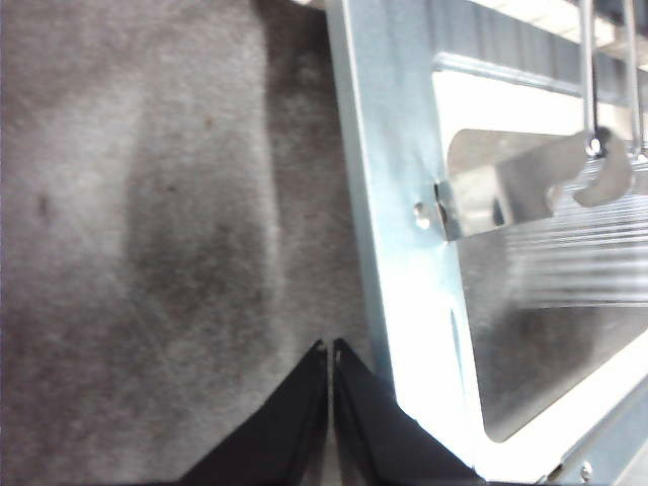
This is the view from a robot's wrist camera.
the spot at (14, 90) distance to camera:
9.8 cm
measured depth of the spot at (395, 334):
10.3 cm
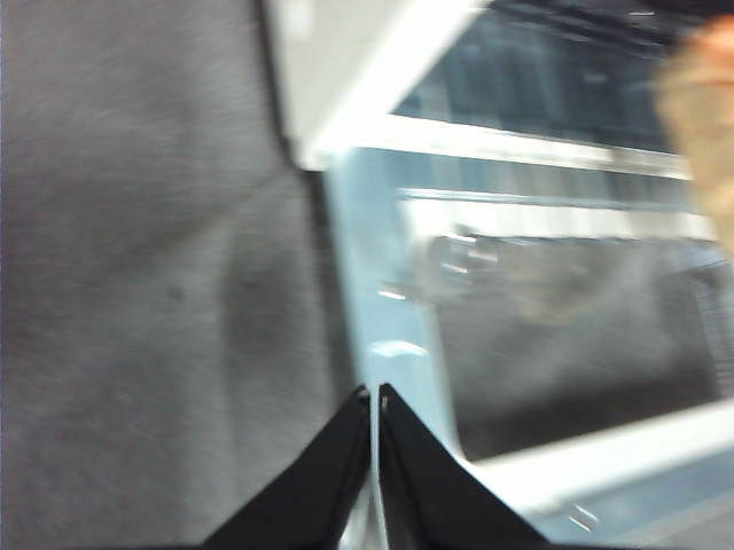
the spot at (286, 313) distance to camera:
21.3 cm
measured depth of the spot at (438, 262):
25.5 cm
